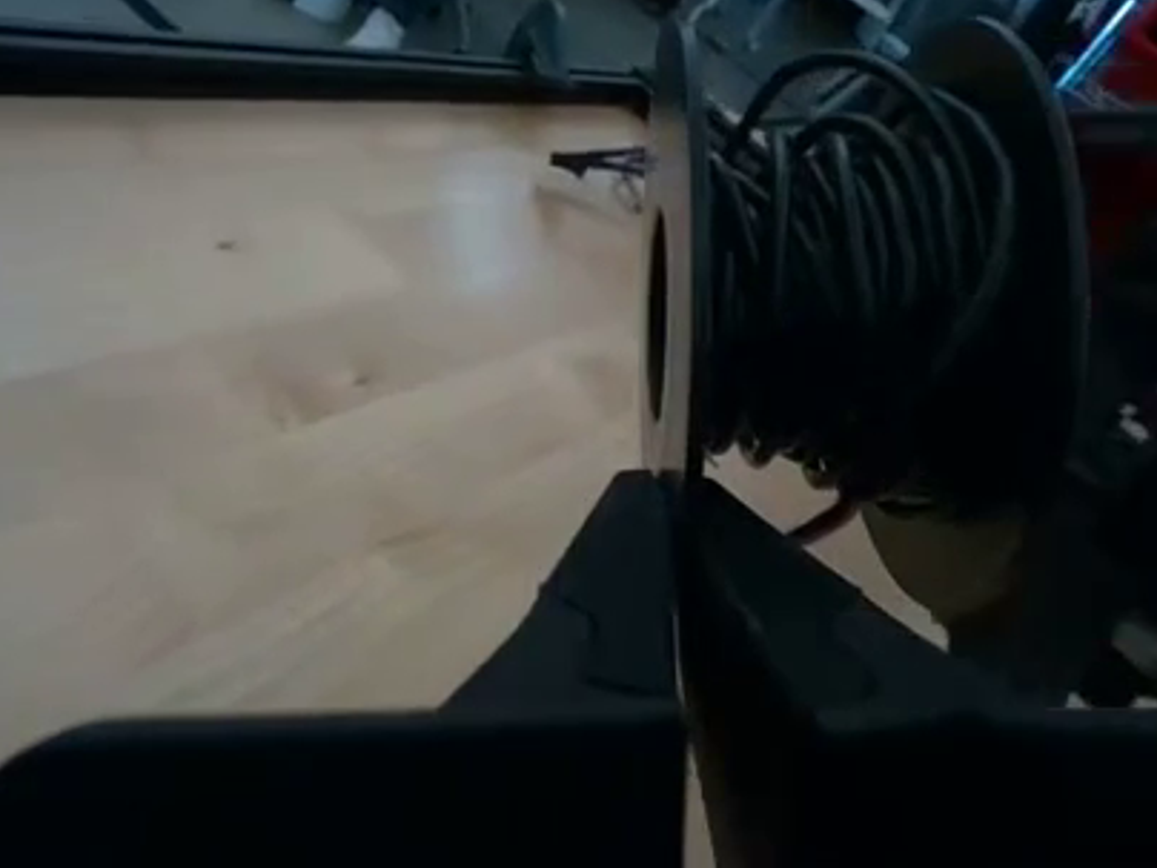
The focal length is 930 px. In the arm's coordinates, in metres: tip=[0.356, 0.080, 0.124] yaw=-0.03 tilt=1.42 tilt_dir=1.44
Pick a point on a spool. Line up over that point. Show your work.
Spool: at (860, 267)
Going straight down, the gripper lands: below the picture
Error right in the picture ≈ 0.004 m
Error up in the picture ≈ 0.012 m
Picture right, in the arm's axes = (cos(yaw), sin(yaw)) = (cos(-0.03), sin(-0.03)) = (1.000, -0.030)
Picture up, in the arm's axes = (-sin(yaw), cos(yaw)) = (0.030, 1.000)
Move = error right · picture right + error up · picture up = 0.004 · (1.000, -0.030) + 0.012 · (0.030, 1.000) = (0.004, 0.012) m
Target = tip + move = (0.356, 0.080) + (0.004, 0.012) = (0.360, 0.092) m
Length of the move = √(0.004² + 0.012²) = 0.013 m
Lined up before moving (within 0.02 m)? 0.013 < 0.02, so yes
